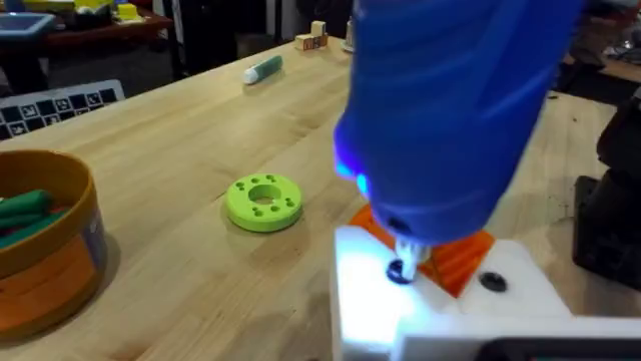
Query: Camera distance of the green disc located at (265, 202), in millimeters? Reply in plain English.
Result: The camera is separated from the green disc located at (265, 202) by 435mm.
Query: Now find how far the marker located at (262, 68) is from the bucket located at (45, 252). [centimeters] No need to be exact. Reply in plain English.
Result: The segment joining the bucket located at (45, 252) and the marker located at (262, 68) has a length of 58cm.
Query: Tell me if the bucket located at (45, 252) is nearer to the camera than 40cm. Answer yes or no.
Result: Yes
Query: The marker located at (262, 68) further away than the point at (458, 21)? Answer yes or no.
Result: Yes
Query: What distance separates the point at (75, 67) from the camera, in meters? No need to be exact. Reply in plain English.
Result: The distance from the camera to the point at (75, 67) is 2.99m.
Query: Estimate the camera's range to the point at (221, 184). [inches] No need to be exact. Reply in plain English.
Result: The point at (221, 184) lies at roughly 18in from the camera.
